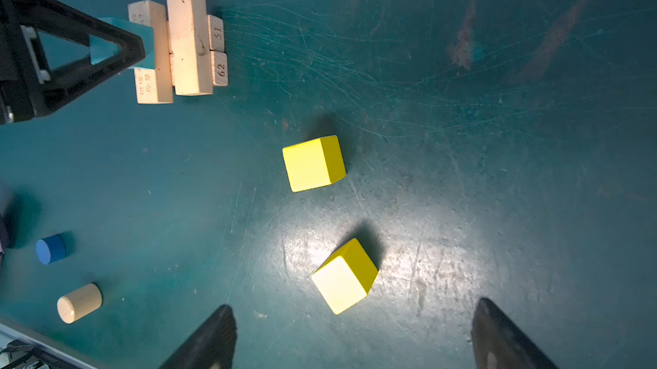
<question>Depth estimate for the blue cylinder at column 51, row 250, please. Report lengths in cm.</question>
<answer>34.9 centimetres</answer>
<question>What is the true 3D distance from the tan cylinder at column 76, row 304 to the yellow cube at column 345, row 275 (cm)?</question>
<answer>33.9 centimetres</answer>
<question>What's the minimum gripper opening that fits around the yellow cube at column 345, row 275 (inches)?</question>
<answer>1.6 inches</answer>
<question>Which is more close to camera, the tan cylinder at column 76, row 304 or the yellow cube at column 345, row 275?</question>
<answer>the yellow cube</answer>
